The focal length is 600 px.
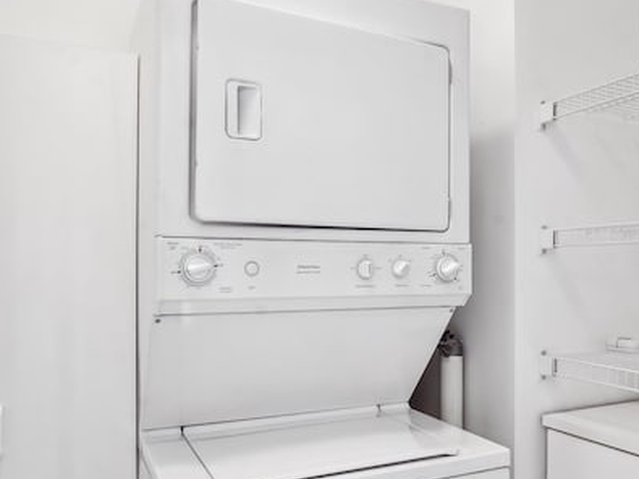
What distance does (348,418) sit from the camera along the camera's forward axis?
195cm

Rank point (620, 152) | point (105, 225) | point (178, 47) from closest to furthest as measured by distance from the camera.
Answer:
point (178, 47) → point (105, 225) → point (620, 152)

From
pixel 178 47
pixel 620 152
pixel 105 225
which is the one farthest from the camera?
pixel 620 152

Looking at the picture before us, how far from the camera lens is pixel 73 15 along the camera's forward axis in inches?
84.7

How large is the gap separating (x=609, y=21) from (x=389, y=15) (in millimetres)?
932

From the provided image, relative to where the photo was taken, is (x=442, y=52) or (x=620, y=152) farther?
(x=620, y=152)

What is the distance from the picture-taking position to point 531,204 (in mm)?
1936

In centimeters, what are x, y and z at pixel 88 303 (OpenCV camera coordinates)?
(-65, 18, 174)

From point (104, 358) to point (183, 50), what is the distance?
882 millimetres

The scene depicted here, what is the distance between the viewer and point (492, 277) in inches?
78.6

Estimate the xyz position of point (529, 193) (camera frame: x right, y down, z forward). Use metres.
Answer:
(0.69, -0.15, 1.94)

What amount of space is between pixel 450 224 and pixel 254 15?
0.79 m

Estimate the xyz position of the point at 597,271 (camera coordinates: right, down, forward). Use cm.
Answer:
(98, 11, 206)

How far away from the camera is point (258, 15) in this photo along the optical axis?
5.09 feet

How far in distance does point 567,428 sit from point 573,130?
989 millimetres

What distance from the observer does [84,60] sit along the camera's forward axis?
5.82ft

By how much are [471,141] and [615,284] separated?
28.6 inches

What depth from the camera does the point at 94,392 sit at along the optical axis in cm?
175

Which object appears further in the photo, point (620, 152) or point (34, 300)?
point (620, 152)

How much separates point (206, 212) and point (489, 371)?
44.0 inches

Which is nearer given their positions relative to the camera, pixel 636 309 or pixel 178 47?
pixel 178 47

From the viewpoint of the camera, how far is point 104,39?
218cm

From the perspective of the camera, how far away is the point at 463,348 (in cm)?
214
